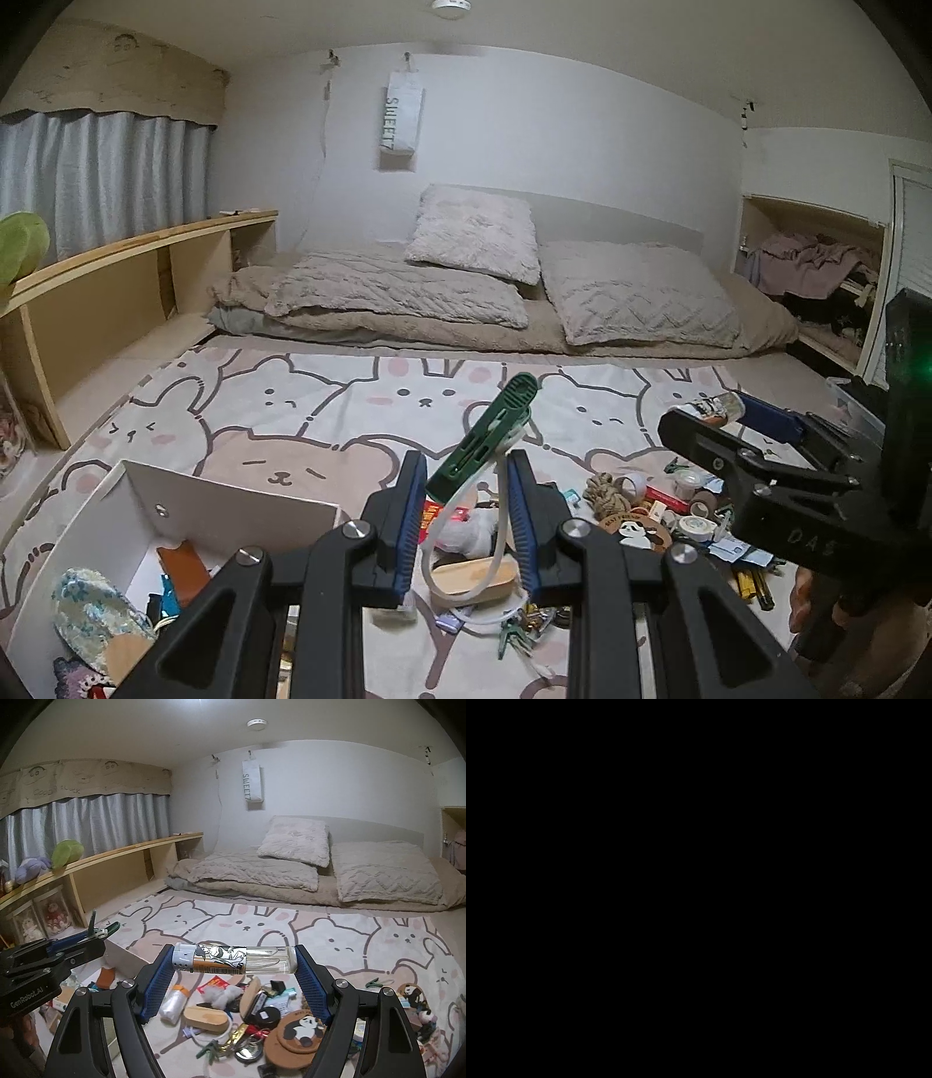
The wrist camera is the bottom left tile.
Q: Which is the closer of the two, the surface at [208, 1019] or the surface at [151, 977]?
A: surface at [151, 977]
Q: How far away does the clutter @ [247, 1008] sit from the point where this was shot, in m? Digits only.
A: 0.308
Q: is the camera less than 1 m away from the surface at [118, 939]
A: Yes
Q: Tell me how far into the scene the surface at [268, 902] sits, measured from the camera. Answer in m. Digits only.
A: 0.818
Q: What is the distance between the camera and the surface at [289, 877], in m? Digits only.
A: 0.817
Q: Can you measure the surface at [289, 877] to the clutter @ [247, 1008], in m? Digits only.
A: 0.646
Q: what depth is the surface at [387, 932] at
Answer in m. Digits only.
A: 0.457
